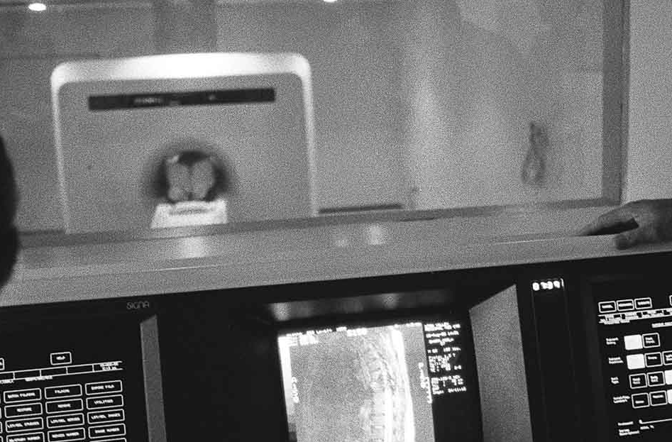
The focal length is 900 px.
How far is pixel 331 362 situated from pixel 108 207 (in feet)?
3.48

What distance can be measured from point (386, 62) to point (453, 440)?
2266mm

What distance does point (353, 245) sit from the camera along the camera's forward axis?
1809mm

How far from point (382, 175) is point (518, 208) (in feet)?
6.86

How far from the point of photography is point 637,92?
2141 mm

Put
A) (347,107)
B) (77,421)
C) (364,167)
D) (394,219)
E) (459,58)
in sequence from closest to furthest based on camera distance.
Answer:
(77,421) < (394,219) < (459,58) < (347,107) < (364,167)

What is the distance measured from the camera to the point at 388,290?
50.3 inches

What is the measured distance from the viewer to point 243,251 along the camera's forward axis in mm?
1824

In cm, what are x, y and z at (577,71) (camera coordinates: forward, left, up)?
(233, -63, 39)

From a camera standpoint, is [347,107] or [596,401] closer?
[596,401]

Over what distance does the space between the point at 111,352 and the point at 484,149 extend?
2049 millimetres

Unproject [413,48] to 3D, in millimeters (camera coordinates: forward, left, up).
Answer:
(3199, -277, 609)

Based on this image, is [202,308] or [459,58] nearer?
[202,308]

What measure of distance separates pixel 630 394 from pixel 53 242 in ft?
4.28

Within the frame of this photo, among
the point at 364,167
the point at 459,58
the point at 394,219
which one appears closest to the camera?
the point at 394,219

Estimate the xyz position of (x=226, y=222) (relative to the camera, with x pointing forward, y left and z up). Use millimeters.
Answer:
(2118, 253, -5)

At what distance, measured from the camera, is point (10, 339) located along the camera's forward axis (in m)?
1.21

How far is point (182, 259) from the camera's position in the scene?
4.81 ft

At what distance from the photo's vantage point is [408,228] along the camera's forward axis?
6.71 feet

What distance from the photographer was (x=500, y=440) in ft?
4.29

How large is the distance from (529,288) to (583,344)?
117mm

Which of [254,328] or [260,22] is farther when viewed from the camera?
[260,22]

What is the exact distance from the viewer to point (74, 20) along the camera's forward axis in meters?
2.42
